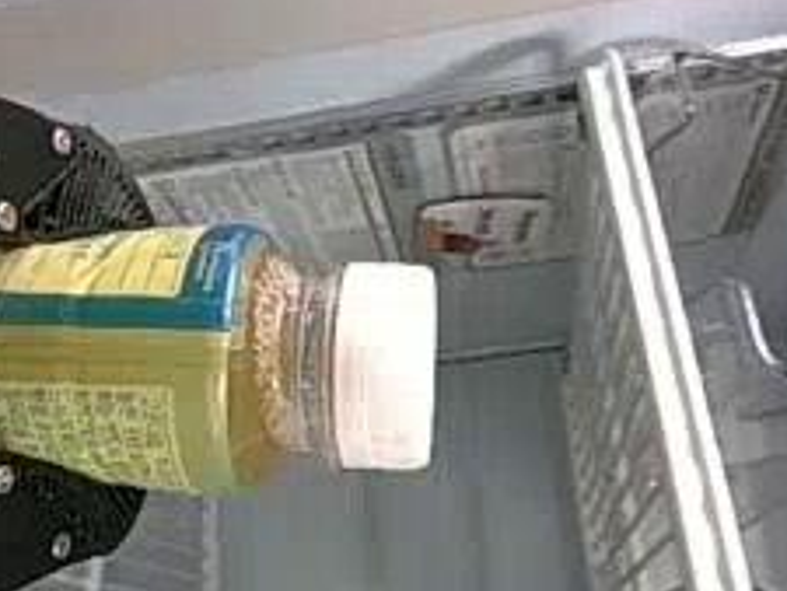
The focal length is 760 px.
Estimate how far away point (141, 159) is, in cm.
34.2
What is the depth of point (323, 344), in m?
0.142
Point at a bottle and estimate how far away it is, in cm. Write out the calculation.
Location: (152, 358)
Opposite edges: (99, 239), (99, 480)
Apparent size = 480 - 239 = 241 px
Actual size ≈ 4.6 cm
Distance from the camera = focal length · actual size / apparent size = 760 · 4.6 / 241 = 14.5 cm
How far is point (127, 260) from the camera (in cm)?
14.2
